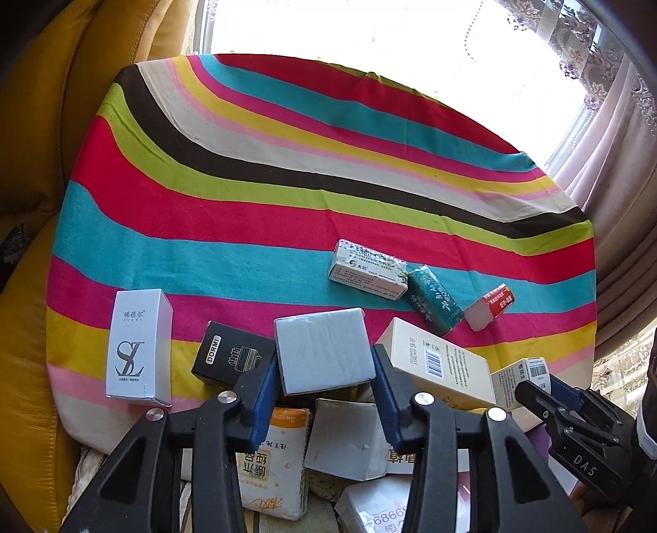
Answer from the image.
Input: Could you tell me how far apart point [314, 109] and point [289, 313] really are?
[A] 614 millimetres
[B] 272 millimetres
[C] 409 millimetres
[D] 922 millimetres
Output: [C] 409 millimetres
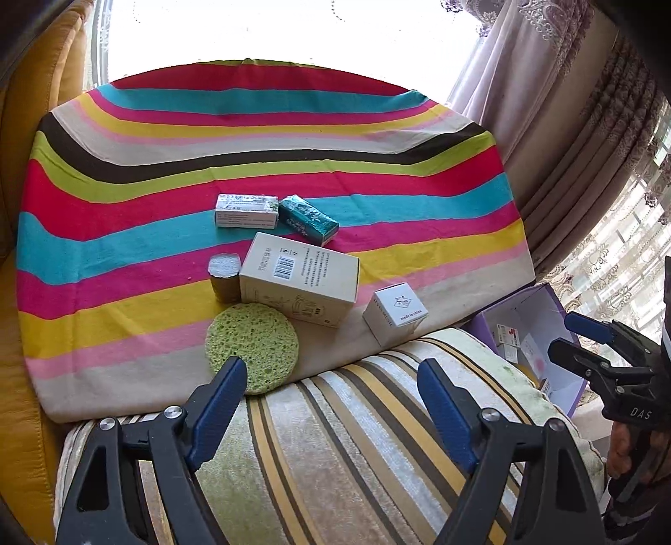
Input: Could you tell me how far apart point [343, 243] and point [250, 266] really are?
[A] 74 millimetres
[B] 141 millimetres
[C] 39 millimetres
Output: [B] 141 millimetres
